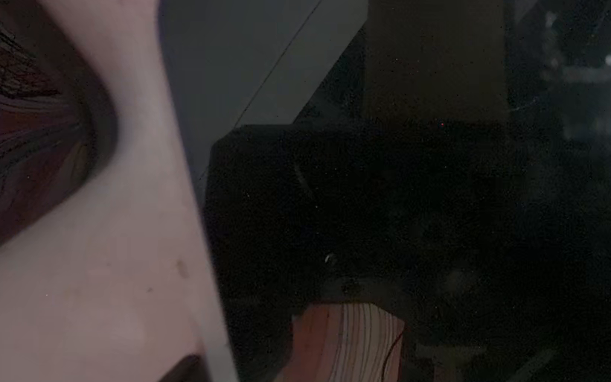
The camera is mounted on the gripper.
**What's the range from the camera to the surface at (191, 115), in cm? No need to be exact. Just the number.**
8

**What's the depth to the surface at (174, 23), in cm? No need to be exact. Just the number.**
8

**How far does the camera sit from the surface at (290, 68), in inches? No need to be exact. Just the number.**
3

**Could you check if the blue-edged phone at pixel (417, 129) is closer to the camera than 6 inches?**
yes

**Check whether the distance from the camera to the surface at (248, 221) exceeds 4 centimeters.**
yes

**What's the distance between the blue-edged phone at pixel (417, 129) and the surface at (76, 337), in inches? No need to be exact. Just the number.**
3

